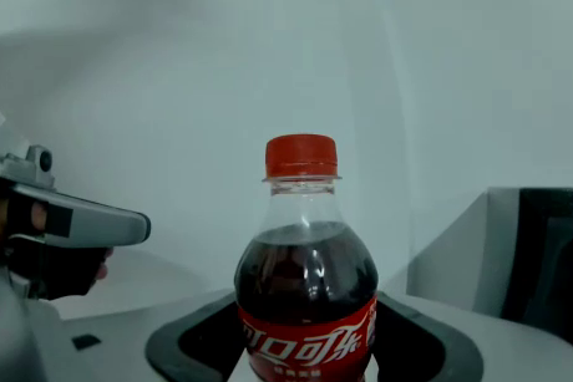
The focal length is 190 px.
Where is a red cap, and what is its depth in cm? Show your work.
Pixel: (294, 154)
Edges: (265, 156), (335, 154)
Size in the image = √((335 - 265)² + (156 - 154)²) = 70 px
True size ≈ 2.6 cm
Depth = focal length · true size / size in the image = 190 · 2.6 / 70 = 7.1 cm
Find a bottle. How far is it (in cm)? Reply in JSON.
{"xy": [305, 276], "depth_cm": 5.8}
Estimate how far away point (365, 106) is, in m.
0.477
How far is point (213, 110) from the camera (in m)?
0.266
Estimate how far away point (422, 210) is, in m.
0.449
